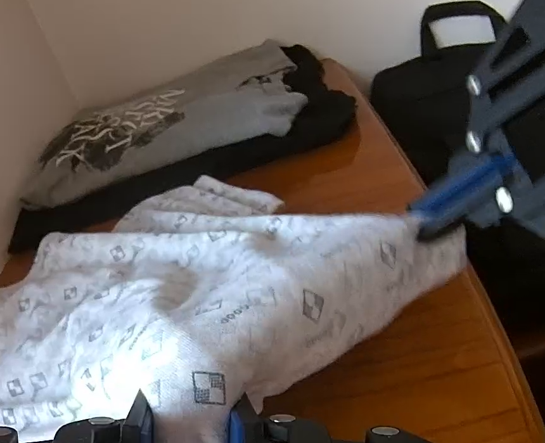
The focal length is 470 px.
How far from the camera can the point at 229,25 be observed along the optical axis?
2.313ft

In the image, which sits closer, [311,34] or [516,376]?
[516,376]

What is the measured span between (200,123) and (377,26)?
39.3cm

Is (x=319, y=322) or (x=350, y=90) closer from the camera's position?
(x=319, y=322)

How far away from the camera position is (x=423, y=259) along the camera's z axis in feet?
0.638

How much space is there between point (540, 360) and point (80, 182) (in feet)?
2.006

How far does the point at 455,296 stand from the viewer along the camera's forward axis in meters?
0.260

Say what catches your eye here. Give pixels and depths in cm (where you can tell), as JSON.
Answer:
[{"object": "white patterned garment", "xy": [182, 296]}, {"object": "black bag", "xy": [435, 106], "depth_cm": 65.4}, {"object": "wooden table", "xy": [435, 372], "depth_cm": 22.1}]

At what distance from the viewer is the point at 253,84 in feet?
1.826

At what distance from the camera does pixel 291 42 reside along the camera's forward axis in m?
0.722

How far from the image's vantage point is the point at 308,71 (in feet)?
2.086

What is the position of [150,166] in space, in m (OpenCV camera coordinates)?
(-0.126, -0.059, 0.482)

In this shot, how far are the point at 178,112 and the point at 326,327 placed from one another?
0.415 m

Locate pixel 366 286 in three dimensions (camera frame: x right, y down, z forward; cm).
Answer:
(3.8, 2.5, 18.8)

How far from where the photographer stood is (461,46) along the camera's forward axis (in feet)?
2.292

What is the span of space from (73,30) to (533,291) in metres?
0.771

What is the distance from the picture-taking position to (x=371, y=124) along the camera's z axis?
49.7cm

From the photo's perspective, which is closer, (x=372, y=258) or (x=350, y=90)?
(x=372, y=258)
